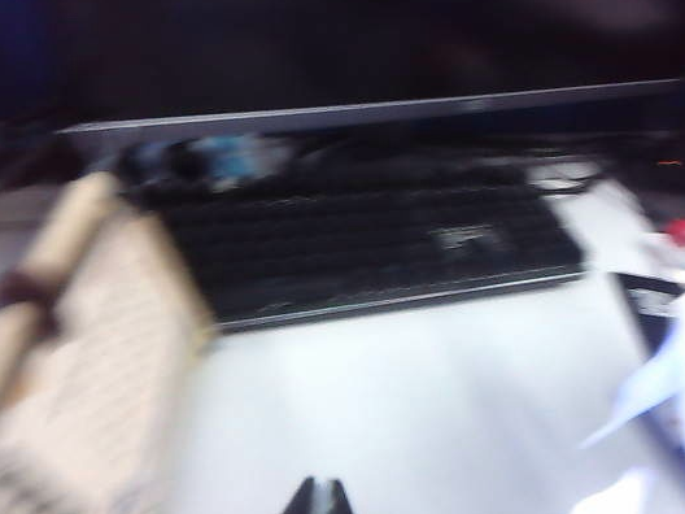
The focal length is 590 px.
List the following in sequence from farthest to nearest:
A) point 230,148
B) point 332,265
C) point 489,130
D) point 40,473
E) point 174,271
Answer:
1. point 489,130
2. point 230,148
3. point 332,265
4. point 174,271
5. point 40,473

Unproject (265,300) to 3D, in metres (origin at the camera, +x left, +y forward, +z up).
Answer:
(0.057, 0.439, -0.032)

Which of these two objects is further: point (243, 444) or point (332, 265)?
point (332, 265)

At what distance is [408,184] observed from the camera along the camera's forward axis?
0.544 meters

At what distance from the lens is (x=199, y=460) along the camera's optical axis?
374mm

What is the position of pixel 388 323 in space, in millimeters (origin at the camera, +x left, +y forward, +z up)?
(-38, 483, -55)

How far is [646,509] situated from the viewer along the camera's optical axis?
398mm

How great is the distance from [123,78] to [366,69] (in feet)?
0.533

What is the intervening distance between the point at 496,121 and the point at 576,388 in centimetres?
32.9

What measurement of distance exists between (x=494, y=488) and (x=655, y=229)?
16.10 inches

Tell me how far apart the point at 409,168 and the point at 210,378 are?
272 mm

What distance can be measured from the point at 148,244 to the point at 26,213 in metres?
0.170

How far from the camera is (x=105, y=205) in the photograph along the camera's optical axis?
1.027 ft

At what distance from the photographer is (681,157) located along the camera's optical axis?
62.7cm

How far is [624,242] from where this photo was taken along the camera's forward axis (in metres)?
0.630

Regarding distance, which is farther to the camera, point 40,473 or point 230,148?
point 230,148

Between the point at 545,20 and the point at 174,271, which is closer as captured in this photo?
the point at 174,271

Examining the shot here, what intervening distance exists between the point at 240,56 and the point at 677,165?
50.9 centimetres

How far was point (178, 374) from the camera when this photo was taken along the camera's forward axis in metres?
0.362

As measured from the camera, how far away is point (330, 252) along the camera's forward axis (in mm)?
475

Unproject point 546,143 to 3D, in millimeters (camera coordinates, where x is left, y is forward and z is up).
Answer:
(-254, 718, 141)

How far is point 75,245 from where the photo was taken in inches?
11.20

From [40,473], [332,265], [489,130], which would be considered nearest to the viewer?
[40,473]
